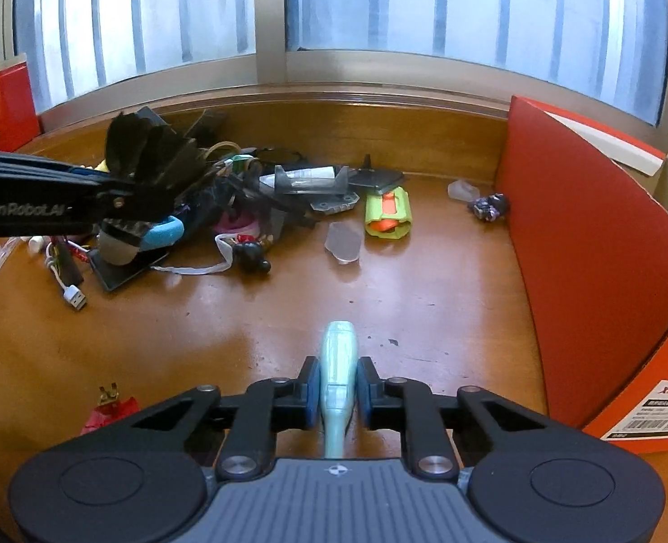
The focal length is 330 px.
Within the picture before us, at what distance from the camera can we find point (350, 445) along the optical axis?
13.8 centimetres

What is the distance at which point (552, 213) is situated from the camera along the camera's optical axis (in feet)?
0.63

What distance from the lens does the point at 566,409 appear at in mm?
126

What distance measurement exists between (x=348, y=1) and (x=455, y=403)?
2.038 feet

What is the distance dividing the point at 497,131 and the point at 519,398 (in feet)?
1.00

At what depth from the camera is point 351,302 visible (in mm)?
218

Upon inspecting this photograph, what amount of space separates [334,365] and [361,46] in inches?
22.38

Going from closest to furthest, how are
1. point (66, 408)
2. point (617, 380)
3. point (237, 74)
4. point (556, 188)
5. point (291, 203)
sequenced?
point (617, 380) < point (66, 408) < point (556, 188) < point (291, 203) < point (237, 74)

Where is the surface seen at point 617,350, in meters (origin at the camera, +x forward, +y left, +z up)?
(0.096, -0.113, -0.030)

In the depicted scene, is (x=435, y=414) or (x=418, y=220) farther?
(x=418, y=220)

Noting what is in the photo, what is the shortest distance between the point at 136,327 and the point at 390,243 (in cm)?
20.2

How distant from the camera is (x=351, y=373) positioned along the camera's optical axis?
0.13m

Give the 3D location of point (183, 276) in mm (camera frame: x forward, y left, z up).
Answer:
(239, 114, -3)

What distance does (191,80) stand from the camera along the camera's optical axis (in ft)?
1.47

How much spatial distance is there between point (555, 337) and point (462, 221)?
0.16 metres

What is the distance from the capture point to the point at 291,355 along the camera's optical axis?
0.18m

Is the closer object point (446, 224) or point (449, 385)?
point (449, 385)

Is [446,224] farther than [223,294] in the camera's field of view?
Yes

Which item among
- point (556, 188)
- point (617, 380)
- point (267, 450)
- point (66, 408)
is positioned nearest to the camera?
point (267, 450)

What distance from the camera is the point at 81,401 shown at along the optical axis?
150mm

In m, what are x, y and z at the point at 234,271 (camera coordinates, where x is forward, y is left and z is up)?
(0.243, 0.074, 0.000)

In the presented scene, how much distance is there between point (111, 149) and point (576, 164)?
0.26 meters

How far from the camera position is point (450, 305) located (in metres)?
0.21
